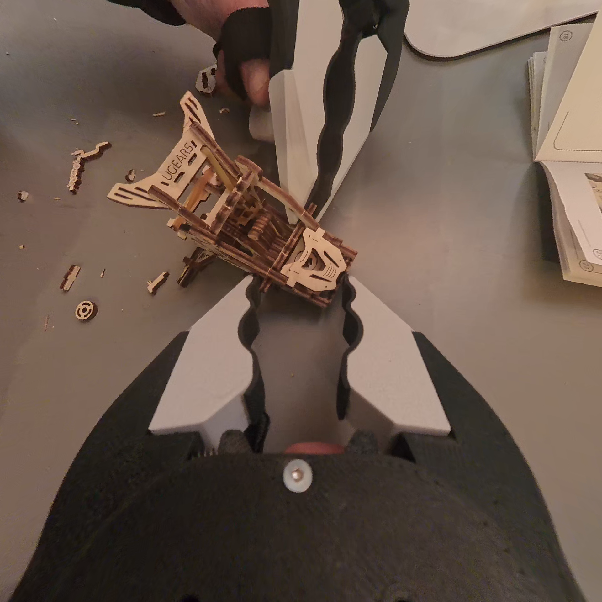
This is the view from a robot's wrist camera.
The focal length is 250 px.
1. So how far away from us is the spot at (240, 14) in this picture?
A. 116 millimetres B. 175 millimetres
A
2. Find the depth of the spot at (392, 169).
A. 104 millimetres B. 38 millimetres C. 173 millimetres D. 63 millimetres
C
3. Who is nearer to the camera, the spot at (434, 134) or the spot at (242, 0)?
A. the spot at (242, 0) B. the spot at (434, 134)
A
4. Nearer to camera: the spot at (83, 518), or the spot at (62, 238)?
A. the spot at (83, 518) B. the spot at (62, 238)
A
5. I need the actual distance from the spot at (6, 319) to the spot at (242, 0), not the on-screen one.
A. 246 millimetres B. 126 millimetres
A
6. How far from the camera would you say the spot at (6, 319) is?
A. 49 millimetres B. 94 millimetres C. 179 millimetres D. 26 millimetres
C
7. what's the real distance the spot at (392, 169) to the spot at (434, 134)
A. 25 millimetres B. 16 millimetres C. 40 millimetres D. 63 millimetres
C
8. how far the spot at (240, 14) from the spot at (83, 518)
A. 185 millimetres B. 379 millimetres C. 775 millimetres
A
